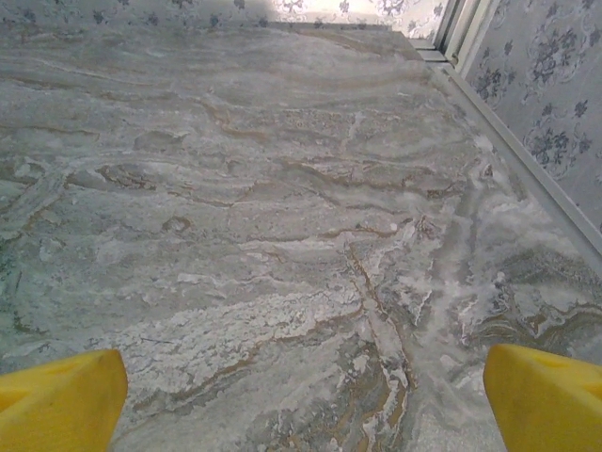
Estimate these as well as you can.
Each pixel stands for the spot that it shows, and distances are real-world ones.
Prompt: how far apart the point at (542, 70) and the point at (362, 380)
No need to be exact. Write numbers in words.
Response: fourteen inches

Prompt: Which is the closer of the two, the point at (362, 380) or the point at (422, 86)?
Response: the point at (362, 380)

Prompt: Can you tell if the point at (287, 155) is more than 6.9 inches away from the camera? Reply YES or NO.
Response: YES

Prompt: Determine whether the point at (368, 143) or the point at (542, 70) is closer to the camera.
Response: the point at (368, 143)

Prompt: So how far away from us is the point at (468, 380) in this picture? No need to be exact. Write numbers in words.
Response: six inches

